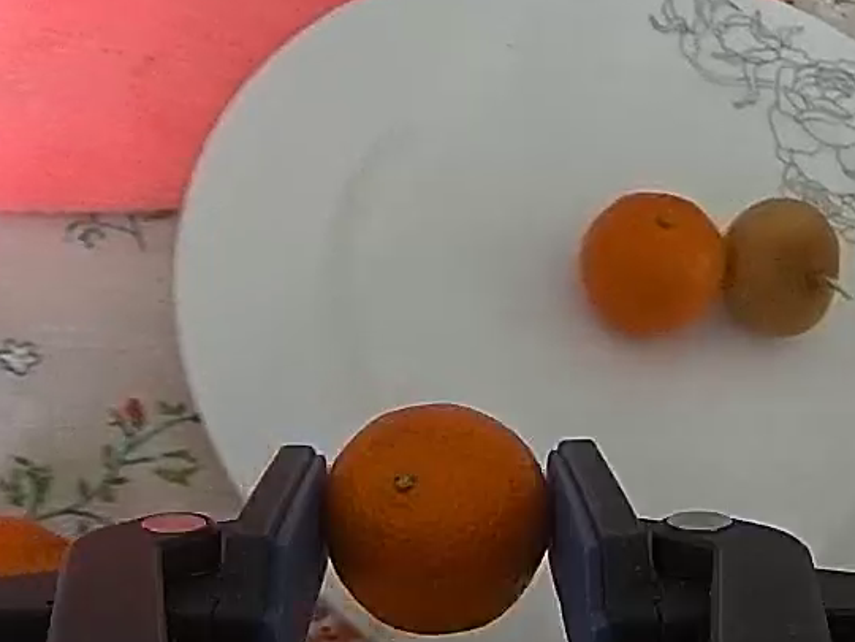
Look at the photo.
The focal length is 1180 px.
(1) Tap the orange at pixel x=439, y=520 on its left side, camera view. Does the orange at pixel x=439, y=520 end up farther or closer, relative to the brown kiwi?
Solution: Closer.
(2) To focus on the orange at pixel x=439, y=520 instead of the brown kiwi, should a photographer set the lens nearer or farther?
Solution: Nearer.
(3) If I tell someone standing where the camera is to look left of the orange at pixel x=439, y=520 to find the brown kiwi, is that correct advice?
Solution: No.
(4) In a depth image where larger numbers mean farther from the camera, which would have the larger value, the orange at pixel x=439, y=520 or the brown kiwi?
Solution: The brown kiwi.
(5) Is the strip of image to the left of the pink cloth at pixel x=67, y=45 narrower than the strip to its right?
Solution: Yes.
